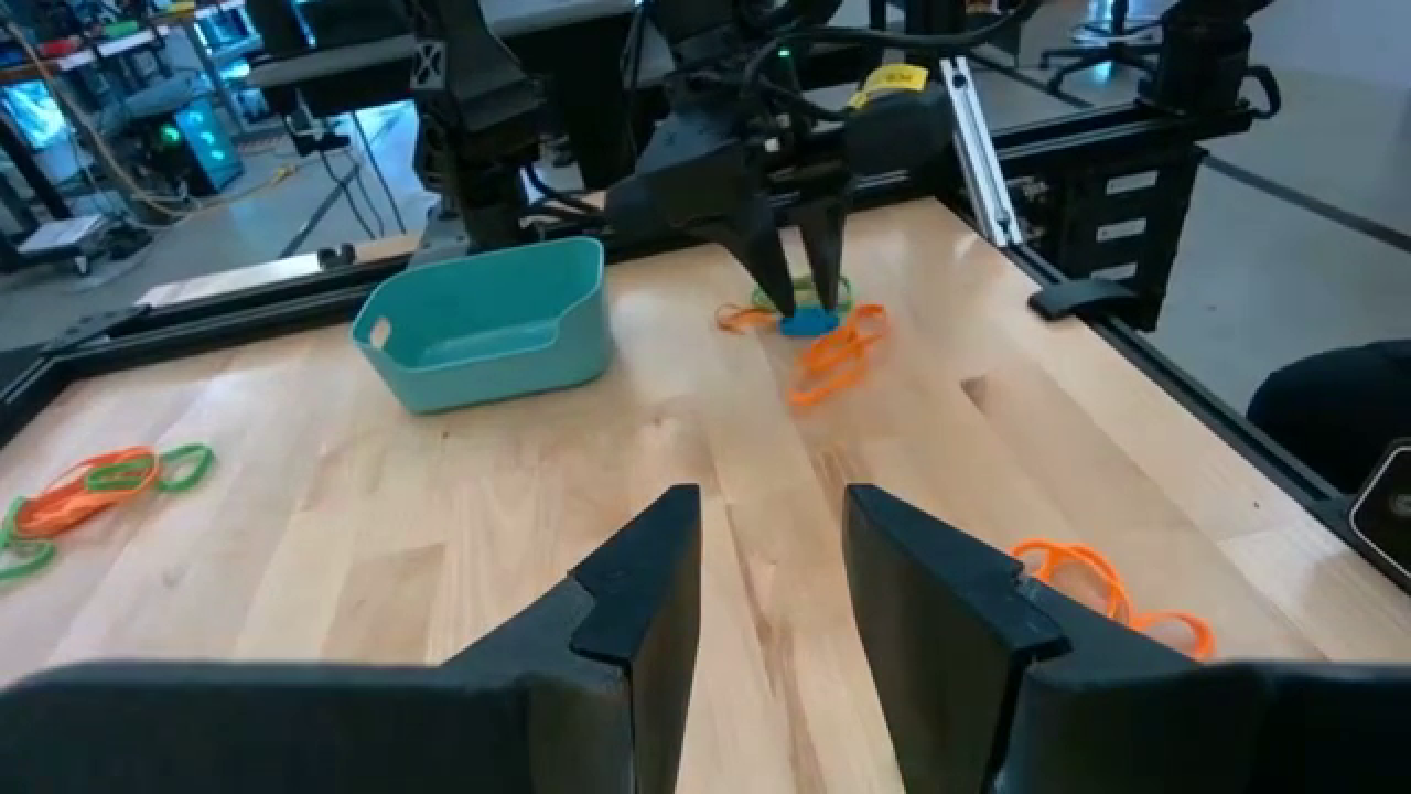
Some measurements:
Looking at the picture, what's the actual width of the teal basket? Reply in plain English. I'd say 14.2 cm.
